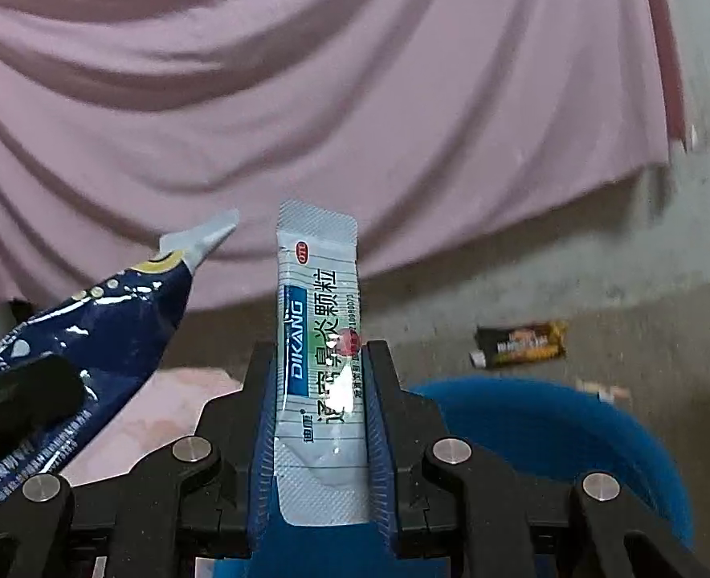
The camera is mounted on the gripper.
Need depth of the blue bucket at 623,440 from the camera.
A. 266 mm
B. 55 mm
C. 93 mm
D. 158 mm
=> A
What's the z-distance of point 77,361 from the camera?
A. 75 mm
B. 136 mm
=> B
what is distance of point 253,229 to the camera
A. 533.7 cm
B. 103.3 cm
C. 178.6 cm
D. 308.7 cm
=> B
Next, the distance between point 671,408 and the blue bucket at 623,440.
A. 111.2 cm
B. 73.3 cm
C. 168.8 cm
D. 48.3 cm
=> B
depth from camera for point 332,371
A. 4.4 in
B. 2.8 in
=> A
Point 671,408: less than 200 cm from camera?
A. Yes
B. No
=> A
